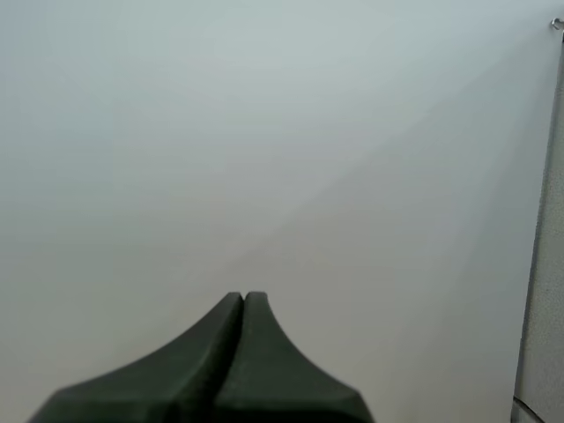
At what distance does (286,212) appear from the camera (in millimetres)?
478

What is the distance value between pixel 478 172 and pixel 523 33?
0.193 m

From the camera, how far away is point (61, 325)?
1.616ft

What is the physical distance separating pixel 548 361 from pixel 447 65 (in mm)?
457

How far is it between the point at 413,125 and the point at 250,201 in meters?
0.248

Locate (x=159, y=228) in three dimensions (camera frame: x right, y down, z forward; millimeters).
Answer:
(-174, 19, 473)

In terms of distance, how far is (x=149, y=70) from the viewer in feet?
1.416

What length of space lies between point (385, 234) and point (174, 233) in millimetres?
300

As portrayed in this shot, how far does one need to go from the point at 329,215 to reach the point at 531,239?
0.315 m

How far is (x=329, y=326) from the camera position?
0.514 meters

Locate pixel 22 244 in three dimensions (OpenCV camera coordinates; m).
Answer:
(-0.362, 0.041, 0.467)

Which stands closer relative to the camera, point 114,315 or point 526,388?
point 114,315

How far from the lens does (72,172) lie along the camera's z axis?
451 mm

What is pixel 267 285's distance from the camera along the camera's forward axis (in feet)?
1.632

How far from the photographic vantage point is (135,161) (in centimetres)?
45.3

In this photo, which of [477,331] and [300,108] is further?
[477,331]

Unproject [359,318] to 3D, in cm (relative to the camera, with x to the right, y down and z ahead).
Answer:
(11.3, 15.6, 51.5)

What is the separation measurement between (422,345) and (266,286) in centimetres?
26.2

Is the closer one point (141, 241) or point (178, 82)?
point (178, 82)

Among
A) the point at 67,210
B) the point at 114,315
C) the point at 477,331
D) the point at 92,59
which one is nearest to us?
the point at 92,59

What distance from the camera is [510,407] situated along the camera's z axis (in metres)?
0.558

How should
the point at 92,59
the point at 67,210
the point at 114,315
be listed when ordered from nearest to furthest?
the point at 92,59 → the point at 67,210 → the point at 114,315

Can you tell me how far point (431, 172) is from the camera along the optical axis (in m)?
0.482
